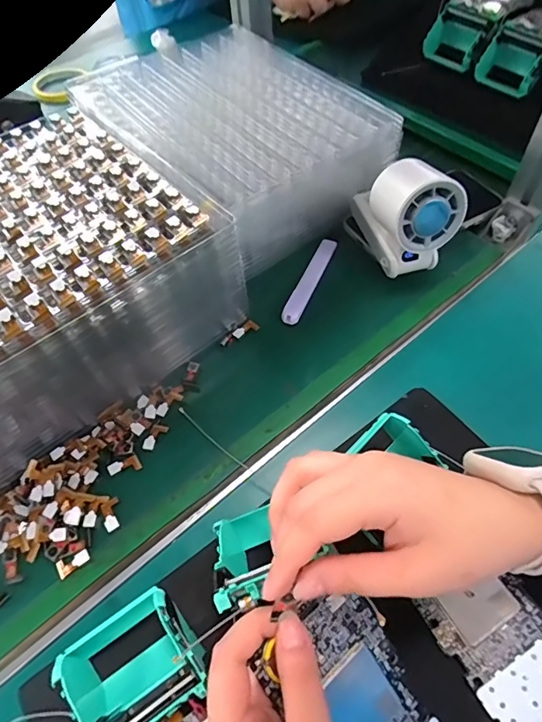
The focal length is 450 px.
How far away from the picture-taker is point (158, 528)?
0.315 metres

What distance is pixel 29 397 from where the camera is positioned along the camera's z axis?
14.01 inches

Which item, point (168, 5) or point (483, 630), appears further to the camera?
point (168, 5)

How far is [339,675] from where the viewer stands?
0.230 meters

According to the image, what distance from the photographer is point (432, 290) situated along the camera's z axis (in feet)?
1.375

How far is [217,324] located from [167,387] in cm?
7.1

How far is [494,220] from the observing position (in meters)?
0.457

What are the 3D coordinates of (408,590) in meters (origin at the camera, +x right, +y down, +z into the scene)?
(0.061, 0.102, 0.200)

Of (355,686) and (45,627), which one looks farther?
(45,627)

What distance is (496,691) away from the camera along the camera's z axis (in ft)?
0.846

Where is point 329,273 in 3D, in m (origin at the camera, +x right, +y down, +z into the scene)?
(0.057, -0.085, 0.434)

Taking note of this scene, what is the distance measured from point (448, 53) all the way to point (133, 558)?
665 mm

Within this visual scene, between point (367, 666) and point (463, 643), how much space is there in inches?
2.86

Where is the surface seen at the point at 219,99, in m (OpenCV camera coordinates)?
(-0.054, -0.272, 0.467)

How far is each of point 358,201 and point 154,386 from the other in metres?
0.266

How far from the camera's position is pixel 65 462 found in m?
0.328

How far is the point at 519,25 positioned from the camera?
1.634 feet

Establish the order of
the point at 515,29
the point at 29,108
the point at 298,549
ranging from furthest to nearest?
the point at 29,108
the point at 515,29
the point at 298,549

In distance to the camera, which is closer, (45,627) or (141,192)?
(45,627)

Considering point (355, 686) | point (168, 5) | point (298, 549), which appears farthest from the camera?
point (168, 5)

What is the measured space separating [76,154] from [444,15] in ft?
1.619

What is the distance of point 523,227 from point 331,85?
25.5cm

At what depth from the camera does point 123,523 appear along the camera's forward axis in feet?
1.029
